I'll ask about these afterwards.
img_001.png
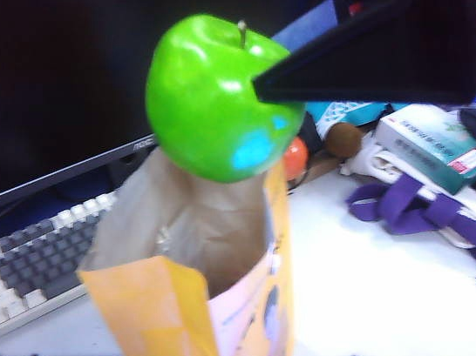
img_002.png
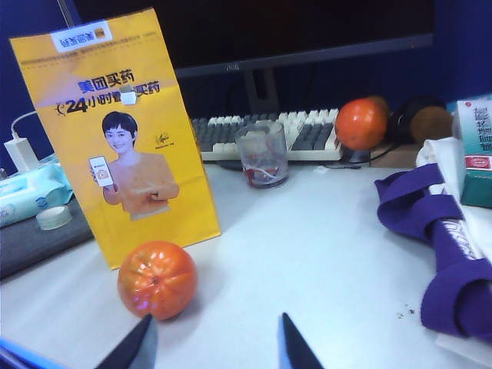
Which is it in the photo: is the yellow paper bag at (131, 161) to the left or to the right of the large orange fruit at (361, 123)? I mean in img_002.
Left
